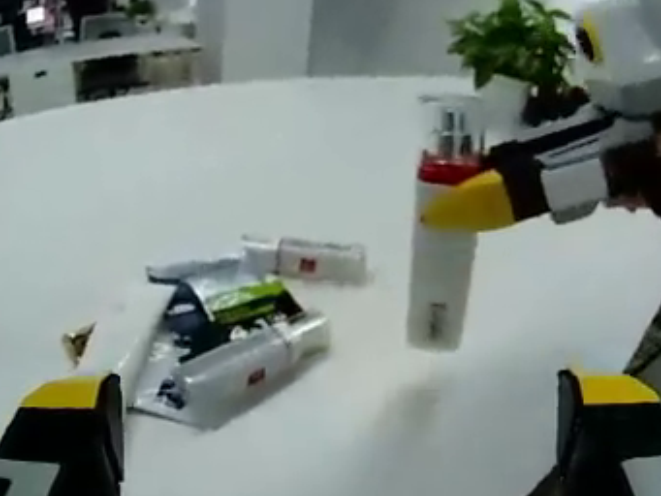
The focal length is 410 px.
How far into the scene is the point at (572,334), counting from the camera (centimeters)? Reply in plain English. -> In camera coordinates, the point at (572,334) has a depth of 34.2 centimetres.
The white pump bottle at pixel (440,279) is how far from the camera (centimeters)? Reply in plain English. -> Looking through the camera, the white pump bottle at pixel (440,279) is about 23.5 centimetres away.
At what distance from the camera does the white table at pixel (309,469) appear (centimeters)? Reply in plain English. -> The camera is separated from the white table at pixel (309,469) by 23.5 centimetres.
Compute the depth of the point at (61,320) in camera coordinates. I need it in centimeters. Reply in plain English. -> The distance from the camera to the point at (61,320) is 30.9 centimetres.
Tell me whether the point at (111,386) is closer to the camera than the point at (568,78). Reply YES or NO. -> YES
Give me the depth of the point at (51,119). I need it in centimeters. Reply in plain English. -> The distance between the lens and the point at (51,119) is 78.7 centimetres.
